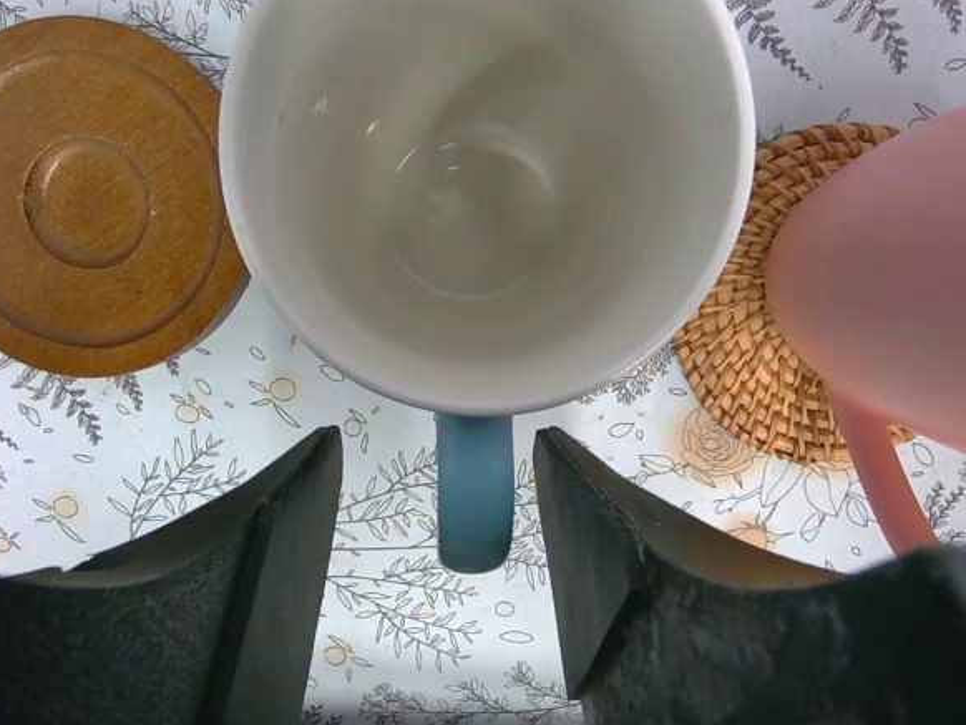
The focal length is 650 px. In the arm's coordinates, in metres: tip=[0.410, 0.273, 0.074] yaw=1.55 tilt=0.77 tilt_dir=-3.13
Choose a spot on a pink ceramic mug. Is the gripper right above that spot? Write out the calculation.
Pink ceramic mug: at (867, 272)
Spot straight below the gripper: (437, 443)
Gap right in the image: about 0.092 m
Gap up in the image: about 0.039 m
Image right, in the arm's axes = (cos(yaw), sin(yaw)) = (cos(1.55), sin(1.55)) = (0.021, 1.000)
Image up, in the arm's axes = (-sin(yaw), cos(yaw)) = (-1.000, 0.021)
Move = gap right * image right + gap up * image up = 0.092 * (0.021, 1.000) + 0.039 * (-1.000, 0.021) = (-0.037, 0.093) m
Goal = tip + move = (0.410, 0.273) + (-0.037, 0.093) = (0.373, 0.366) m
Distance to move = sqrt((-0.037)^2 + 0.093^2) = 0.100 m
Lined up (within 0.02 m)? 0.100 >= 0.02, so no
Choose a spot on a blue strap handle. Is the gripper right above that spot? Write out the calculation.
Blue strap handle: at (477, 490)
Spot straight below the gripper: (437, 443)
Gap right in the image: about 0.009 m
Gap up in the image: about 0.000 m
Image right, in the arm's axes = (cos(yaw), sin(yaw)) = (cos(1.55), sin(1.55)) = (0.021, 1.000)
Image up, in the arm's axes = (-sin(yaw), cos(yaw)) = (-1.000, 0.021)
Move = gap right * image right + gap up * image up = 0.009 * (0.021, 1.000) + 0.000 * (-1.000, 0.021) = (0.000, 0.009) m
Goal = tip + move = (0.410, 0.273) + (0.000, 0.009) = (0.410, 0.282) m
Distance to move = sqrt(0.000^2 + 0.009^2) = 0.009 m
Lined up (within 0.02 m)? 0.009 < 0.02, so yes
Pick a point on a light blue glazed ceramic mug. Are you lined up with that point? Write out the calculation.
Light blue glazed ceramic mug: at (485, 173)
Spot straight below the gripper: (437, 443)
Gap right in the image: about 0.013 m
Gap up in the image: about 0.070 m
Image right, in the arm's axes = (cos(yaw), sin(yaw)) = (cos(1.55), sin(1.55)) = (0.021, 1.000)
Image up, in the arm's axes = (-sin(yaw), cos(yaw)) = (-1.000, 0.021)
Move = gap right * image right + gap up * image up = 0.013 * (0.021, 1.000) + 0.070 * (-1.000, 0.021) = (-0.070, 0.014) m
Goal = tip + move = (0.410, 0.273) + (-0.070, 0.014) = (0.340, 0.287) m
Distance to move = sqrt((-0.070)^2 + 0.014^2) = 0.071 m
Lined up (within 0.02 m)? 0.071 >= 0.02, so no
